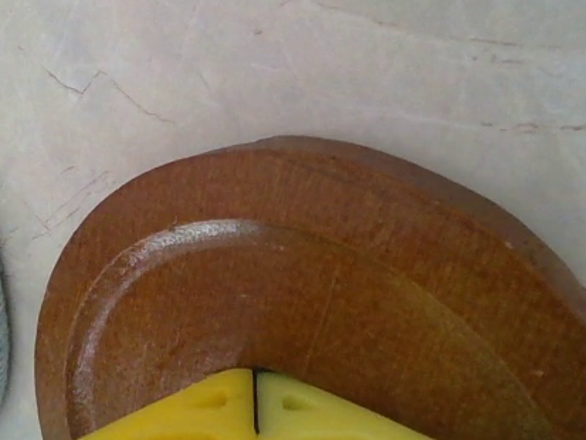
Tell me: the brown wooden coaster located at (368, 276) or point (67, 78), which is nearer the camera? the brown wooden coaster located at (368, 276)
What is the distance between the camera and point (256, 413)? 77 mm
What's the as-the-crow-flies distance from the brown wooden coaster located at (368, 276) to point (565, 54)? 36 mm
how far away is point (392, 3) from the camera in this shot 74 mm
Tell me the distance between point (392, 3) and point (498, 295). 40 mm
From the camera, how far is point (498, 295)? 67 mm
How far is point (397, 295) to point (256, 413)? 25 mm
